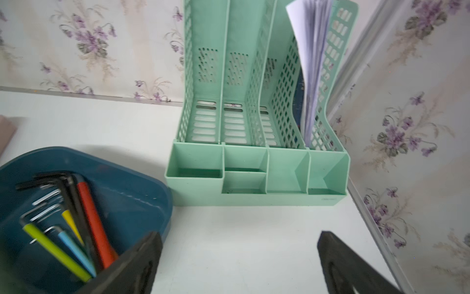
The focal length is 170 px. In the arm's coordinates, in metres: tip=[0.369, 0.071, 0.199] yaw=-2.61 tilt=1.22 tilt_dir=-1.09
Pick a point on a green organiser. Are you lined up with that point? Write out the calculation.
Green organiser: at (242, 159)
Going straight down, the gripper lands at: (216, 282)
Gap right in the picture ≈ 0.031 m
Gap up in the picture ≈ 0.167 m
Picture right, in the arm's axes = (cos(yaw), sin(yaw)) = (cos(-2.61), sin(-2.61)) = (-0.862, -0.507)
Picture up, in the arm's axes = (-sin(yaw), cos(yaw)) = (0.507, -0.862)
Move = gap right × picture right + gap up × picture up = 0.031 × (-0.862, -0.507) + 0.167 × (0.507, -0.862) = (0.058, -0.160) m
Goal = tip + move = (0.369, 0.071) + (0.058, -0.160) = (0.427, -0.089) m
Length of the move = √(0.058² + (-0.160)²) = 0.170 m
Lined up (within 0.02 m)? 0.170 ≥ 0.02, so no
